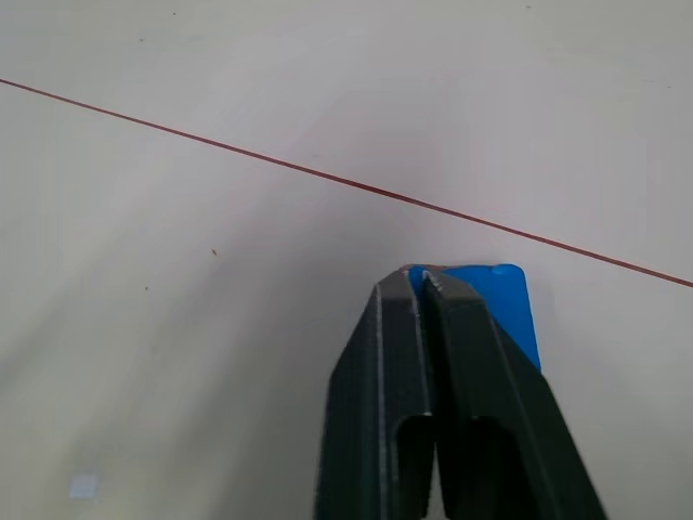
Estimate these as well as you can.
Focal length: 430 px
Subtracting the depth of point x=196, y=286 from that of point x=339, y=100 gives 36 mm.
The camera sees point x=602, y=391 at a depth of 84 mm.
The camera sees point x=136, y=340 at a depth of 95 mm.
